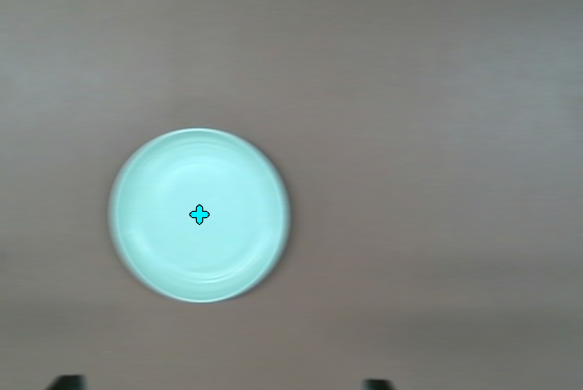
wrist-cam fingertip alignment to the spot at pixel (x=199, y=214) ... Left by 2 inches and up by 1 inch
